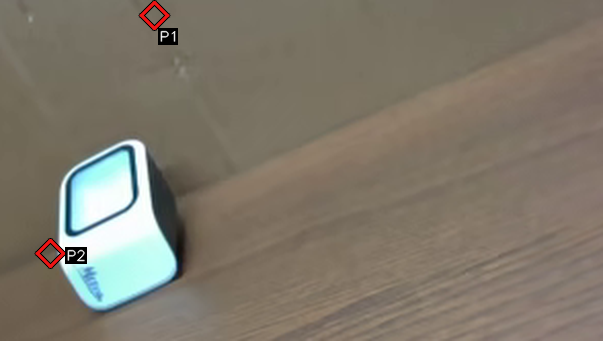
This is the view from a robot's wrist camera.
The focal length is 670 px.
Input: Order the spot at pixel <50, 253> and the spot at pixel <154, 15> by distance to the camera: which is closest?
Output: the spot at pixel <154, 15>
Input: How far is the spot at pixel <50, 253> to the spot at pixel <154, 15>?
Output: approx. 30.0 cm
